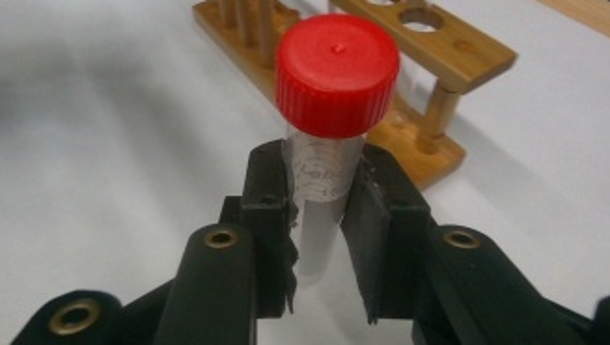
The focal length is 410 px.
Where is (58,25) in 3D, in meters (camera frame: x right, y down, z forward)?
(-0.220, -0.132, 0.341)

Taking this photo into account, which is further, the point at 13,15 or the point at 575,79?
the point at 13,15

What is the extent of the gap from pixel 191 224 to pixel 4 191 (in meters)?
0.12

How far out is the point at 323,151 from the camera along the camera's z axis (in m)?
0.07

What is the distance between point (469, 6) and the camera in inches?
14.67

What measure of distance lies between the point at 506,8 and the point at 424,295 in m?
0.38

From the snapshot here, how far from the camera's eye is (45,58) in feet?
1.02

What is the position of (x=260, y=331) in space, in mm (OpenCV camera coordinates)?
(-21, 75, 194)

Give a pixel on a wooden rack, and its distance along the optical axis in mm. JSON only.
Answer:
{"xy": [405, 23], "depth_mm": 214}

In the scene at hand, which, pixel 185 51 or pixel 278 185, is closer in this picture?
pixel 278 185

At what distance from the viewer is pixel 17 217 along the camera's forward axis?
0.23 m

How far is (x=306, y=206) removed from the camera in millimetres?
89

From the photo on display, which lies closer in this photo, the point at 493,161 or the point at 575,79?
the point at 493,161

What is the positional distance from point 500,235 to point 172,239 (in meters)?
0.18

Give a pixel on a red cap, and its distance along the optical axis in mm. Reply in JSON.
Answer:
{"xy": [336, 75], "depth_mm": 58}

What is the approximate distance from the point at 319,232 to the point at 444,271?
0.04 meters

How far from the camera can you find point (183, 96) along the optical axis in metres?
0.29

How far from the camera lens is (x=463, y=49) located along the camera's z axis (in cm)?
19.2

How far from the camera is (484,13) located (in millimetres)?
366
